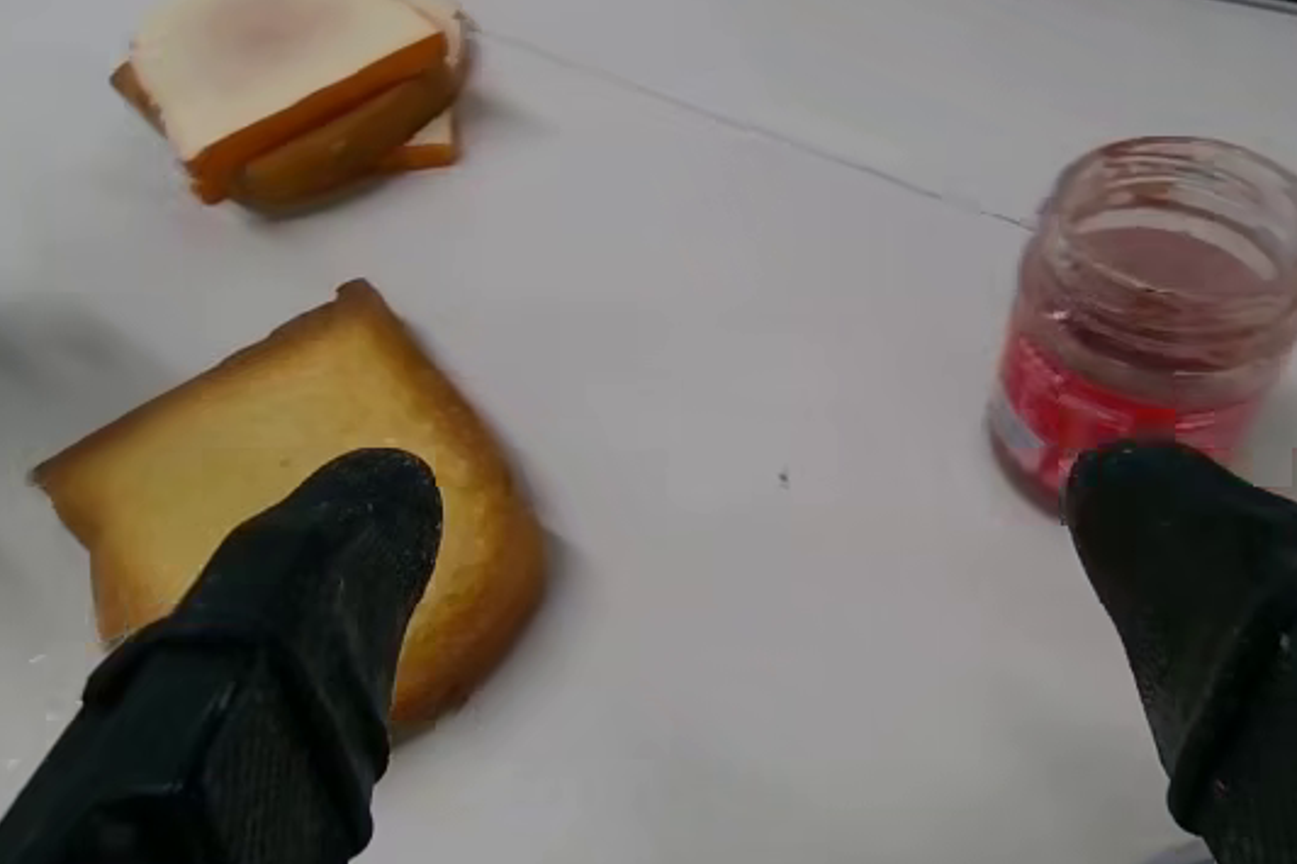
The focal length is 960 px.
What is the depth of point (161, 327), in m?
0.334
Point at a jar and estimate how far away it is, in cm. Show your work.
Pixel: (1147, 315)
Edges: (1018, 281), (1279, 373)
Apparent span = sqrt((1279 - 1018)**2 + (373 - 281)**2) = 277 px
True span ~ 5.8 cm
Depth = focal length * true span / apparent span = 960 * 5.8 / 277 = 20.1 cm
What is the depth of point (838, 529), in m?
0.247
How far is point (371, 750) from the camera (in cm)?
7.9
